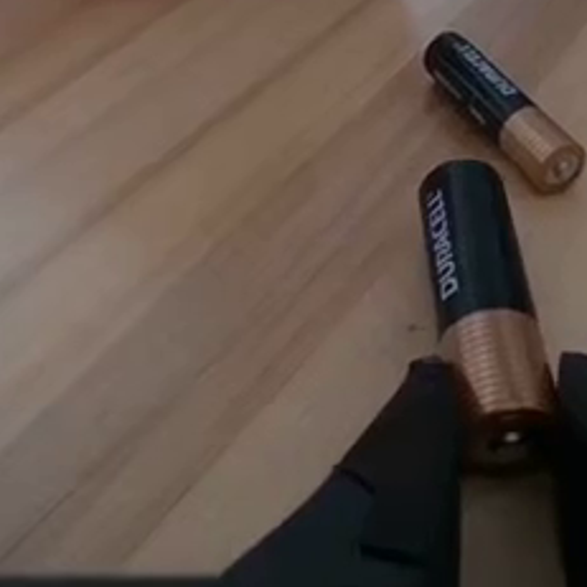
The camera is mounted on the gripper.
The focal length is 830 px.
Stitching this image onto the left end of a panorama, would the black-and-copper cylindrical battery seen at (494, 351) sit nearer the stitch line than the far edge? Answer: Yes.
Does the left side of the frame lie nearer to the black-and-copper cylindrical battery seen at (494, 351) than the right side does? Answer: No.
